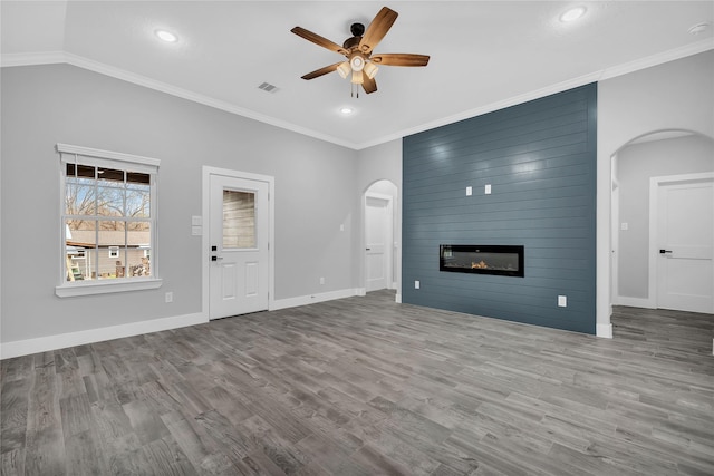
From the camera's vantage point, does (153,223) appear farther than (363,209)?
No

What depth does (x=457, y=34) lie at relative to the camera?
3070 mm

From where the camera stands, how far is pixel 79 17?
2.86 m

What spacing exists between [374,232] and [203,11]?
5.46 metres

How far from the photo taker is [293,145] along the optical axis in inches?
220

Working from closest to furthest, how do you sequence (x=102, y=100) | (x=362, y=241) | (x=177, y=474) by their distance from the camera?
1. (x=177, y=474)
2. (x=102, y=100)
3. (x=362, y=241)

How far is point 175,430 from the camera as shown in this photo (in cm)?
194

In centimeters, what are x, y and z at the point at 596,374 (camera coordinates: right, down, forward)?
(210, 120, 277)

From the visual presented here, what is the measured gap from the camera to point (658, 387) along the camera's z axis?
2.51m

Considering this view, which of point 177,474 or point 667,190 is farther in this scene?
point 667,190

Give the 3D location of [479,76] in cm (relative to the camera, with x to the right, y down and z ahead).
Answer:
(150, -199, 386)

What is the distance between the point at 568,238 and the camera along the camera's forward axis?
13.3 feet

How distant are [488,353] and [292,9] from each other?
376 centimetres

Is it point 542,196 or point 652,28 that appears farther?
point 542,196

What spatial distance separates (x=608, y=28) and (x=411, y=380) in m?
3.74

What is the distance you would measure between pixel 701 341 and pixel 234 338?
5457 millimetres

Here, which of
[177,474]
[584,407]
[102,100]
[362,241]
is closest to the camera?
[177,474]

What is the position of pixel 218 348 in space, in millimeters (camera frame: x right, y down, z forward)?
(-1511, 1202, 3424)

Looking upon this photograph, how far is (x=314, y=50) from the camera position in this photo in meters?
3.34

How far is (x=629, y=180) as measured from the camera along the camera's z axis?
5781 millimetres

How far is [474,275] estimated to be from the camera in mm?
4922

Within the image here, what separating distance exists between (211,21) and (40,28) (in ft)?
5.13

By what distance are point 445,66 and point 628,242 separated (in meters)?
5.00
